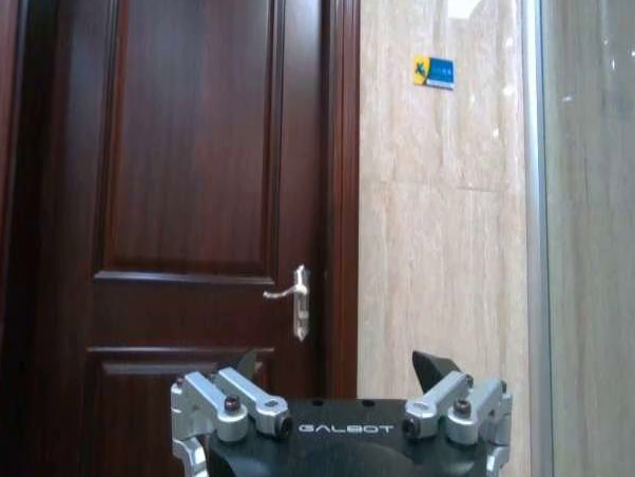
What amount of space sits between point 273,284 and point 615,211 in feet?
3.103

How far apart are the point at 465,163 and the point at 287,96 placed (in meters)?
0.506

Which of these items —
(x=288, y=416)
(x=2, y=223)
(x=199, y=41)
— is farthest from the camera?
(x=199, y=41)

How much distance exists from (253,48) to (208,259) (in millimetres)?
449

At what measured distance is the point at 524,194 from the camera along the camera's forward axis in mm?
955

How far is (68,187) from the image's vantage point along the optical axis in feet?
2.724

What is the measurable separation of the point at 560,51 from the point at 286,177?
80.9cm

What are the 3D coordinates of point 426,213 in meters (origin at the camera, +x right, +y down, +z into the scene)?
(0.286, -0.049, 0.896)

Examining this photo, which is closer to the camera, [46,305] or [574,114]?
[46,305]

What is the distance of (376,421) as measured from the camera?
0.431ft

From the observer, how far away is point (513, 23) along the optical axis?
3.286ft

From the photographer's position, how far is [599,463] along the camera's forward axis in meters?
0.811

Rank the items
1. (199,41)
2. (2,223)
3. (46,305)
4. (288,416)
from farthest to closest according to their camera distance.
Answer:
(199,41) > (46,305) > (2,223) > (288,416)

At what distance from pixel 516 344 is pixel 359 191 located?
52.3 cm

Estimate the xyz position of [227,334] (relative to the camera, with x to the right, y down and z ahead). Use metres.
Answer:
(-0.230, 0.182, 0.873)

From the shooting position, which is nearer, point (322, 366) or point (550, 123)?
point (322, 366)

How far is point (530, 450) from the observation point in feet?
2.899

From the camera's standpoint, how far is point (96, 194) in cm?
84.2

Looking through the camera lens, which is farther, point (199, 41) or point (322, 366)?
point (199, 41)

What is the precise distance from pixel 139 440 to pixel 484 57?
1.184m

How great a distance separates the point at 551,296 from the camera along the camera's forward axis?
0.892 m

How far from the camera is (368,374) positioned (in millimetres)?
831

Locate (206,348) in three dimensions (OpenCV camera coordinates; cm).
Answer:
(-28.0, 20.8, 86.1)
